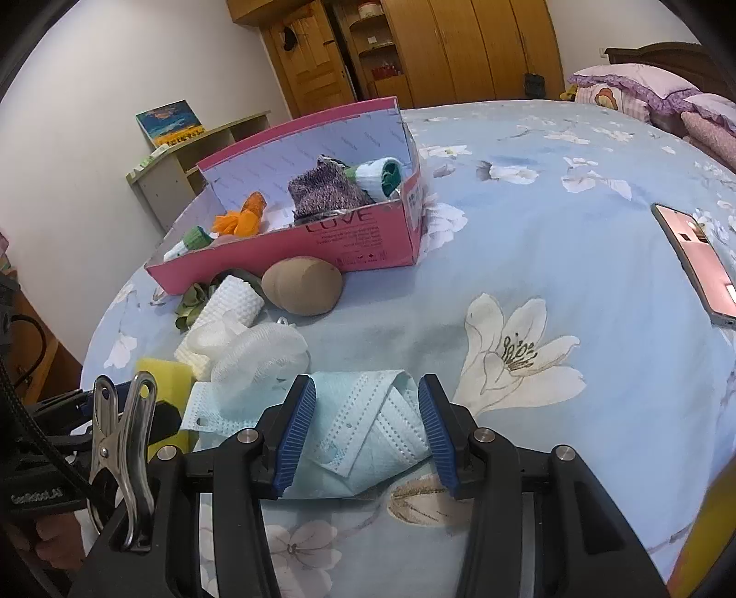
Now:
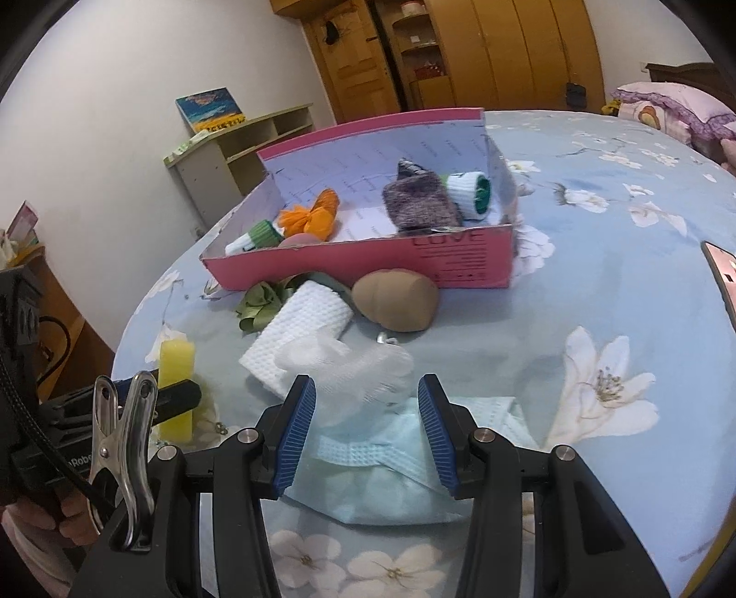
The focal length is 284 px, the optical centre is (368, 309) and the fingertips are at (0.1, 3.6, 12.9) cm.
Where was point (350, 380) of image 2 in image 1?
[244, 359]
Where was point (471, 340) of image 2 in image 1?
[369, 318]
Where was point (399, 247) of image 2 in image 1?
[297, 235]
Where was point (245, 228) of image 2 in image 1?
[184, 236]
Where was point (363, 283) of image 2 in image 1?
[268, 273]
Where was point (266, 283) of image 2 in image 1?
[198, 284]
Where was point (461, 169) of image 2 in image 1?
[374, 158]
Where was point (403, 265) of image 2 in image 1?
[304, 252]
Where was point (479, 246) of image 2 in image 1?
[370, 225]
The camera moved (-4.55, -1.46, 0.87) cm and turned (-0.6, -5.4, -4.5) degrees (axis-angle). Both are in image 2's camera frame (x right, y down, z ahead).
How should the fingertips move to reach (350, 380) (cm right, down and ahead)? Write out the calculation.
Match in image 1: (244, 359)
Lens distortion: too large to triangulate
Depth by eye ≈ 12.6 cm
Right of the camera = (x − centre x) × depth / focal length = (350 − 368) × 12.6 / 284 = -0.8 cm
Down from the camera = (y − centre y) × depth / focal length = (380 − 309) × 12.6 / 284 = 3.1 cm
Offset = (right, down, depth) − fingertips = (-0.8, 3.1, 12.6) − (0.1, 3.6, 12.9) = (-0.9, -0.5, -0.3) cm
Between the fingers? yes
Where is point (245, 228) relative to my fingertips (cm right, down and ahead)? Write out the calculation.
Match in image 1: (184, 236)
Lens distortion: too large to triangulate
Depth by eye ≈ 30.3 cm
Right of the camera ≈ -14.5 cm
Down from the camera ≈ -9.6 cm
Offset = (right, down, depth) − fingertips = (-14.5, -9.6, 30.3) − (0.1, 3.6, 12.9) = (-14.6, -13.2, 17.4) cm
Between the fingers? no
